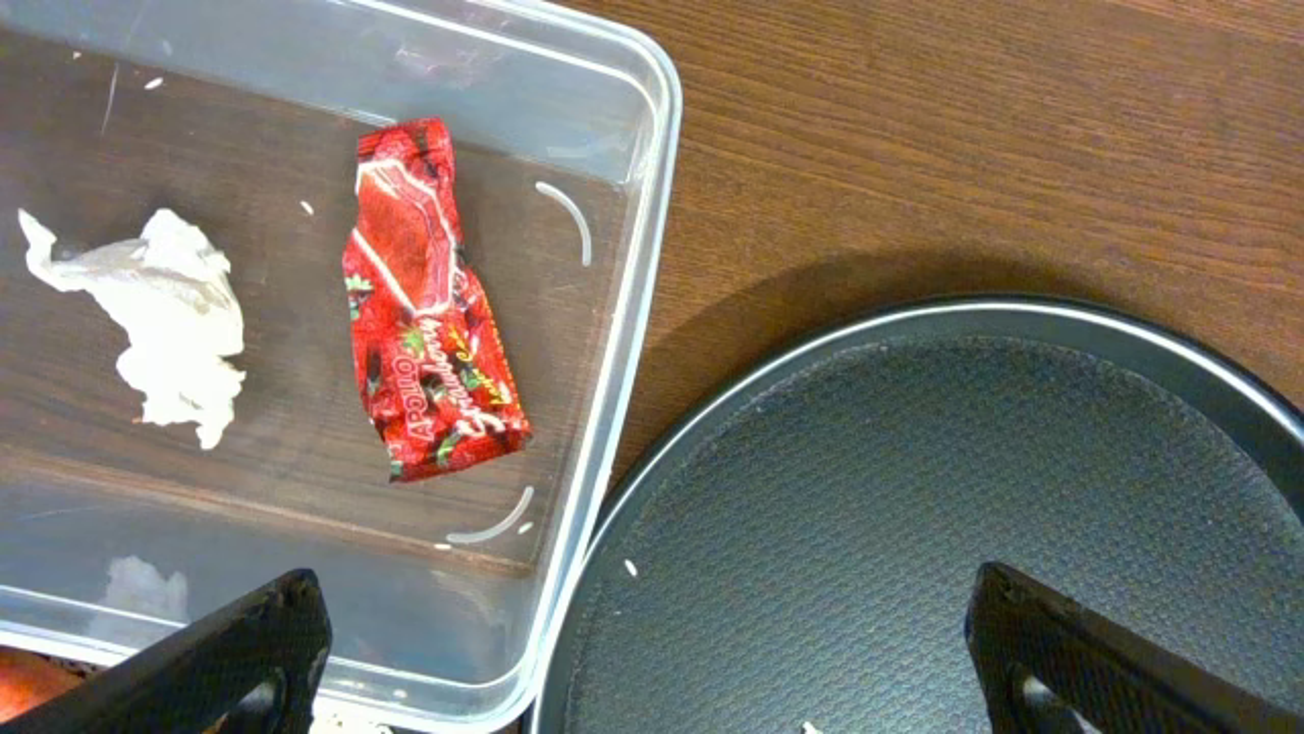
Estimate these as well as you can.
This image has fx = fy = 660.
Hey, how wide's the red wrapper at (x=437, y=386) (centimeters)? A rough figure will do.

5

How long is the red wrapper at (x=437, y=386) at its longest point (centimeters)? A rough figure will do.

13

